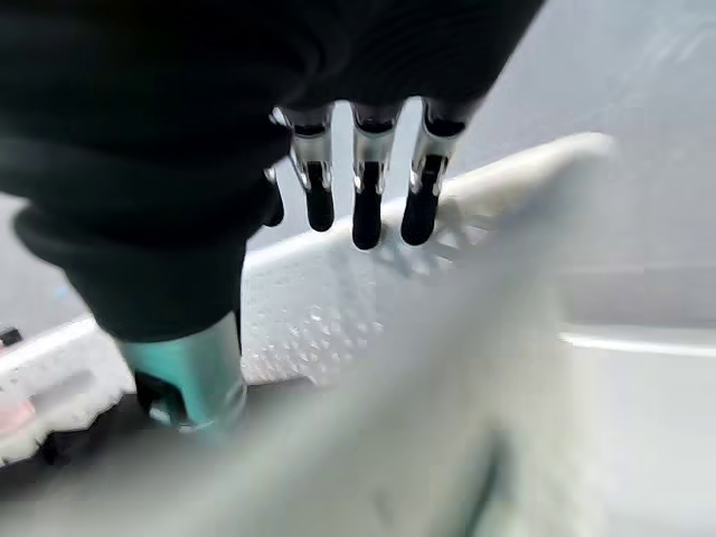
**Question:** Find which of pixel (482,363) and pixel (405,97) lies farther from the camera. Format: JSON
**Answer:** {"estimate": "pixel (482,363)"}

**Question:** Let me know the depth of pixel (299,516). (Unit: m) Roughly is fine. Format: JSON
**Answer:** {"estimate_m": 0.14}

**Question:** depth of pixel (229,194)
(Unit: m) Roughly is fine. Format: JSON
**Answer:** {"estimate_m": 0.06}

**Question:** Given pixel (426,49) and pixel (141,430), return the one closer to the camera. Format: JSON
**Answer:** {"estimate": "pixel (426,49)"}

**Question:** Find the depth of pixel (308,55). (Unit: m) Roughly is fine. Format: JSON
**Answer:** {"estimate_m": 0.06}

